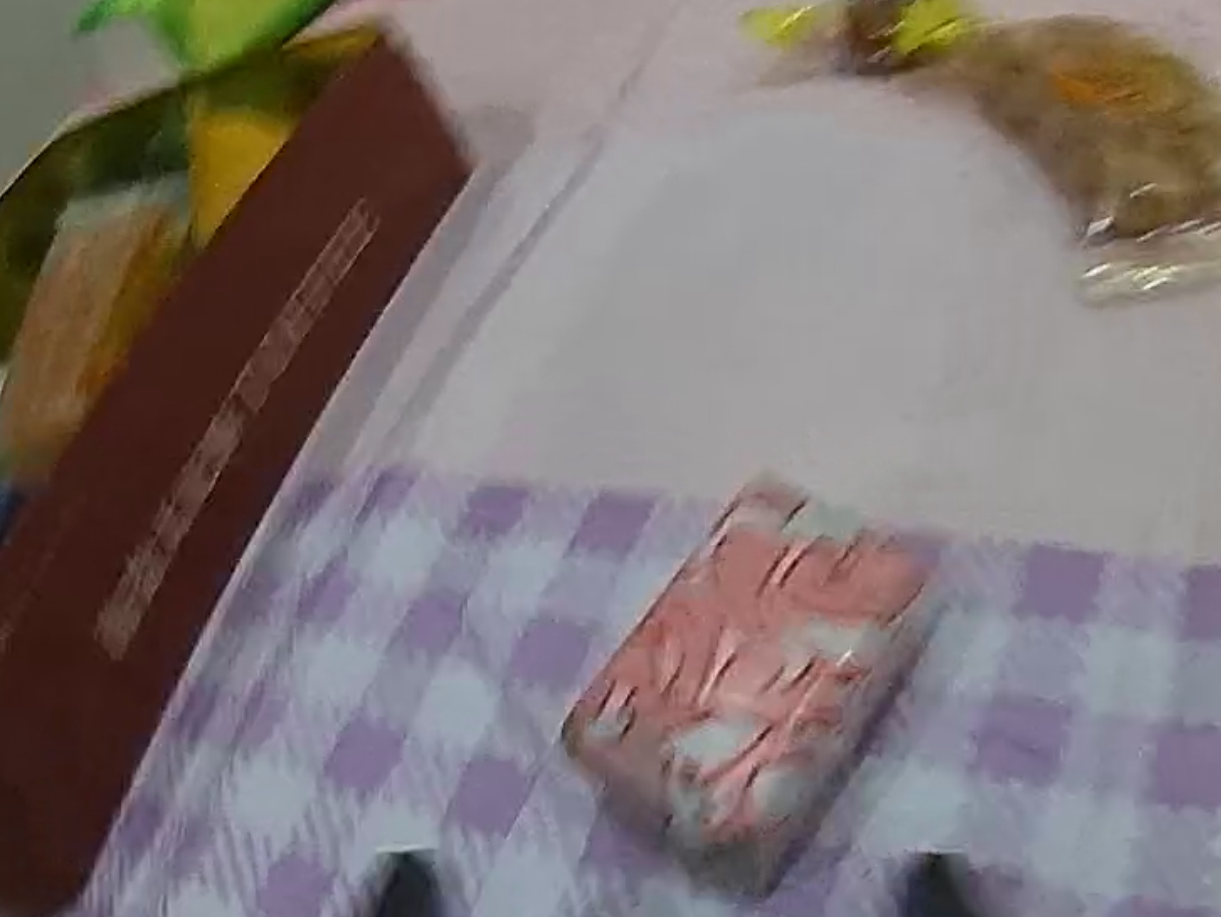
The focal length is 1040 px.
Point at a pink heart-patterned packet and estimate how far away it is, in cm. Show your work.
Position in the image: (759, 699)
Endpoints: (650, 833), (848, 529)
Span in the image = √((848 - 650)² + (833 - 529)²) = 363 px
True span ≈ 5.0 cm
Depth = focal length · true span / span in the image = 1040 · 5.0 / 363 = 14.3 cm
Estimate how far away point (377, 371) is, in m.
0.234
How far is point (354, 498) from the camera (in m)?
0.211
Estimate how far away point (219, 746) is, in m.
0.187
